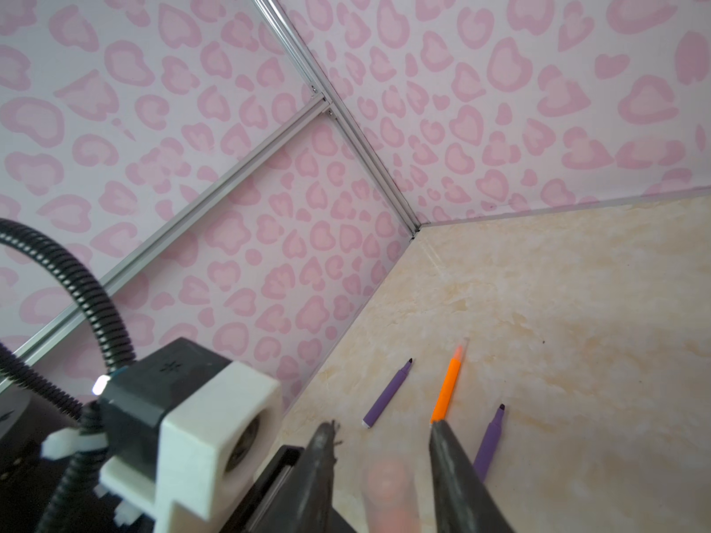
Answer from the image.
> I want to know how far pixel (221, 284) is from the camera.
Approximately 661 mm
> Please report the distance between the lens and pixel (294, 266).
Approximately 737 mm
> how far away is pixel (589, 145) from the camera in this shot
Approximately 442 mm
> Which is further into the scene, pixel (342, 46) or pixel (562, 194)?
Pixel (342, 46)
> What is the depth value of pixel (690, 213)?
Approximately 352 mm
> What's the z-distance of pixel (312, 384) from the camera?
Approximately 650 mm
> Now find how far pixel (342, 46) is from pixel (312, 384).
Approximately 676 mm
